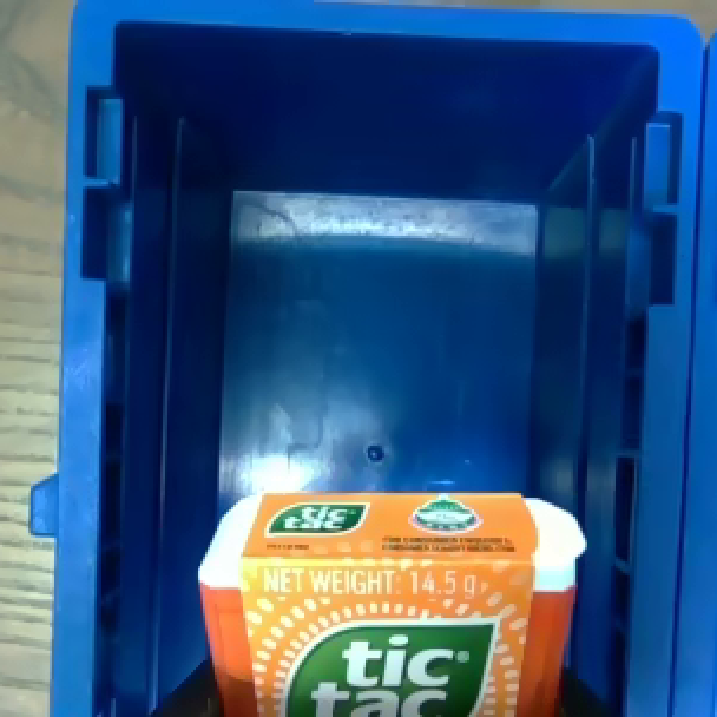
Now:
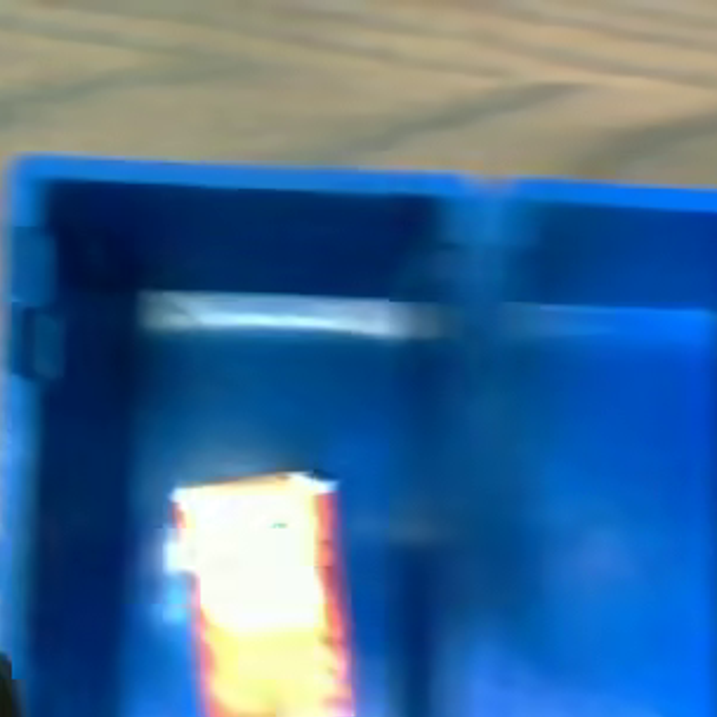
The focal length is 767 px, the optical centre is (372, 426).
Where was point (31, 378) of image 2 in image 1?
[107, 283]
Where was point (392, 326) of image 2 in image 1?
[529, 239]
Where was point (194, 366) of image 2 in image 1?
[293, 281]
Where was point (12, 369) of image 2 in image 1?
[85, 272]
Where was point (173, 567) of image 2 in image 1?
hidden
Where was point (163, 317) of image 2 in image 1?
[264, 223]
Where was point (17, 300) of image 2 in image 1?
[90, 183]
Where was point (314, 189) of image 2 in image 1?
[473, 37]
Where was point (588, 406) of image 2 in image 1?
out of view
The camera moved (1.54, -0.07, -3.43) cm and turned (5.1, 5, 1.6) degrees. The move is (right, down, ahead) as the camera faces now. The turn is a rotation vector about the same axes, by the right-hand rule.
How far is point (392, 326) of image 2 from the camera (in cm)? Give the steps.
Match in image 1: (529, 239)
Lens distortion: small
Without the rotation = (529, 239) rotated by (-5.1, -5, -1.6) degrees = (454, 309)
Shift in x = 454 - 392 = 62 px
Pixels from centre = 454 - 372 = 82 px
Depth = (focal length * move right - pixels from centre * move ahead) / shift = (767 * 1.54 - 82 * (-3.43)) / 62 = (1181.18 - (-281.26)) / 62 = 1462.44 / 62 = 23.6 cm
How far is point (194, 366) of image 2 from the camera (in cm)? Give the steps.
Match in image 1: (293, 281)
Lens distortion: small
Without the rotation = (293, 281) rotated by (-5.1, -5, -1.6) degrees = (223, 353)
Shift in x = 223 - 194 = 29 px
Pixels from centre = 223 - 372 = -149 px
Depth = (focal length * move right - pixels from centre * move ahead) / shift = (767 * 1.54 - (-149) * (-3.43)) / 29 = (1181.18 - 511.07) / 29 = 670.11 / 29 = 23.1 cm
